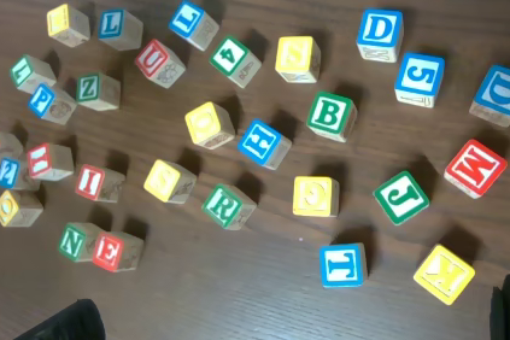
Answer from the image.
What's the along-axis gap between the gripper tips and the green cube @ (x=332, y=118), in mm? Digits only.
227
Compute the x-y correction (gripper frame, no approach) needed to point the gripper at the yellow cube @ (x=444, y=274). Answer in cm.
right 10.7, down 10.0
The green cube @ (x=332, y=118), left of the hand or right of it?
right
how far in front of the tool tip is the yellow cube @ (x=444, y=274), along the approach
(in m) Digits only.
0.144
